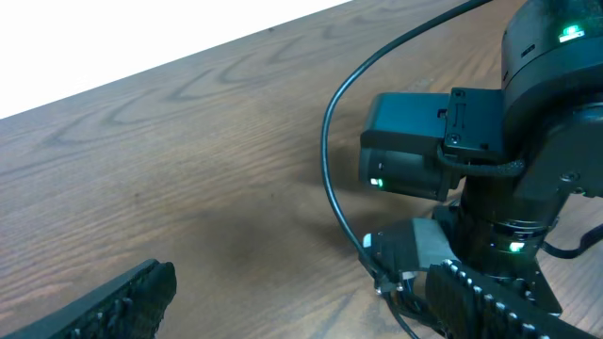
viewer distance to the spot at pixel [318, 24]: 0.66 m.
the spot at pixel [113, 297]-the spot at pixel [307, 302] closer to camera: The spot at pixel [113, 297].
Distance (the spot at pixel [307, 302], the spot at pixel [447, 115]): 0.27 m.
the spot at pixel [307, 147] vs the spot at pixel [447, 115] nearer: The spot at pixel [447, 115].
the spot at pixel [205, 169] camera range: 0.45 m.
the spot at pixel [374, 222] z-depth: 0.41 m.
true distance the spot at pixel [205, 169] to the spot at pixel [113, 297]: 0.40 m.
